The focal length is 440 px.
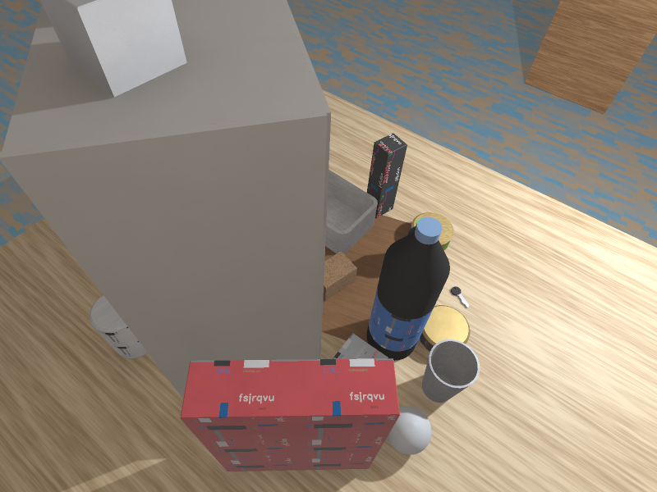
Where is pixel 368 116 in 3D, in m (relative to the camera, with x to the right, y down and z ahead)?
(0.103, -0.337, 1.138)

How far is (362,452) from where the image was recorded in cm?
55.1

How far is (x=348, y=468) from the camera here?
64.3 cm

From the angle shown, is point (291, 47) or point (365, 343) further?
point (365, 343)

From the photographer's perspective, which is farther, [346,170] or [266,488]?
[346,170]

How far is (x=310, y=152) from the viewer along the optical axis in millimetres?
309

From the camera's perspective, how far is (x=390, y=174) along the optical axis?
33.11 inches

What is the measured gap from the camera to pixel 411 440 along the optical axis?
0.62m

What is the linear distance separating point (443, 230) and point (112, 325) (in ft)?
2.01

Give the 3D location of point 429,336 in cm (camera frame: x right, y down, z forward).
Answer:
(16.9, 15.3, 73.9)

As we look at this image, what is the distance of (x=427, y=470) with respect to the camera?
25.58 inches

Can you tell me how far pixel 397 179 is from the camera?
0.87m

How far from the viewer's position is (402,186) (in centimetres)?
99.2

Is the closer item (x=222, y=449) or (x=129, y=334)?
(x=222, y=449)

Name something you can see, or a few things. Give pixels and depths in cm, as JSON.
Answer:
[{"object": "can", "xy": [444, 326], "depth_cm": 75.0}, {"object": "box", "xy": [386, 171], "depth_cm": 82.5}, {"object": "bottle", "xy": [408, 290], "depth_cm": 56.3}, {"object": "cup", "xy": [450, 370], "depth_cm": 71.4}]

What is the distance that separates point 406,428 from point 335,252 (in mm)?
367

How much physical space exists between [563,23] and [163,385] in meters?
2.44

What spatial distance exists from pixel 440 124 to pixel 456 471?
1896 millimetres
